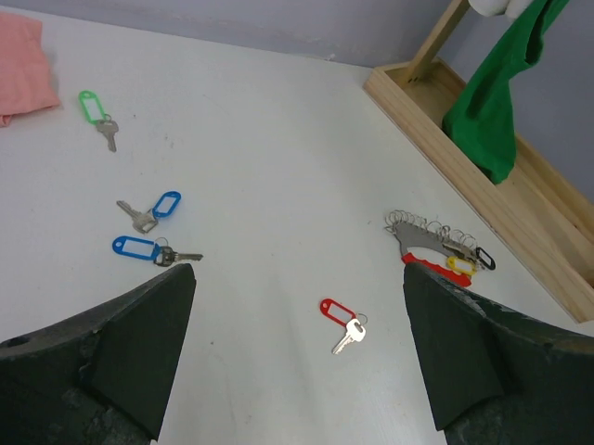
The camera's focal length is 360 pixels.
Operator: In Hebrew reading order, which of the red key tag near [332, 310] or the green-tagged key near [89, 101] would be read first?
1. the green-tagged key
2. the red key tag
Robot: 2
Operator: Suppose the green-tagged key near [89, 101] is dragged straight away from the red key tag near [332, 310]. Which way does it move in the camera's view, left or right?
1. left
2. right
Robot: 1
